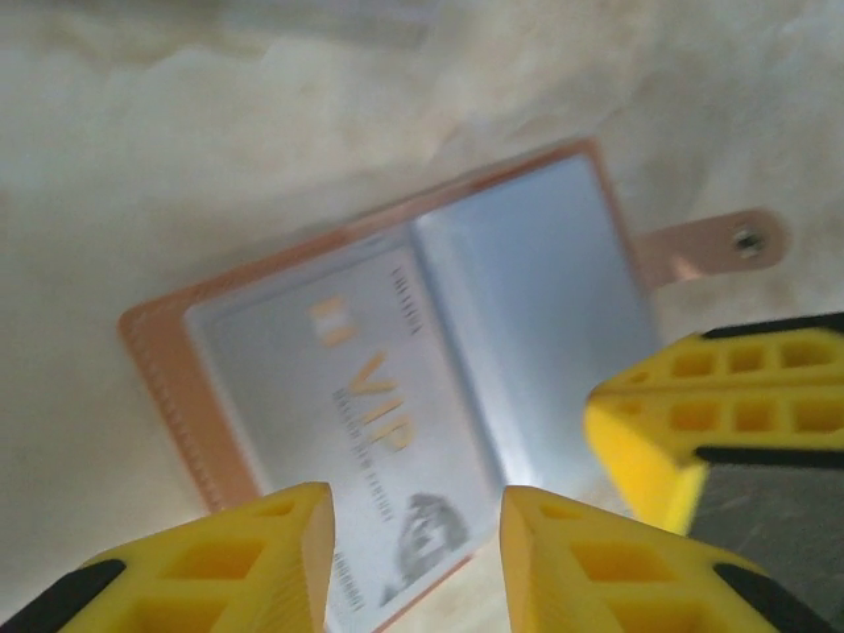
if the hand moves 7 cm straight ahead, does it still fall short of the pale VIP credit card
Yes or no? No.
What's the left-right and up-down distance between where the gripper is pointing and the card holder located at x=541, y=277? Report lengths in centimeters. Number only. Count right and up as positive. +4, +1
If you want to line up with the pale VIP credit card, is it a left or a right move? left
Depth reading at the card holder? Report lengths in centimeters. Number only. 16
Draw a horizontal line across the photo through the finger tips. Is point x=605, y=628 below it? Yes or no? Yes.
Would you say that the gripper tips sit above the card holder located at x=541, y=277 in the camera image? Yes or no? No.
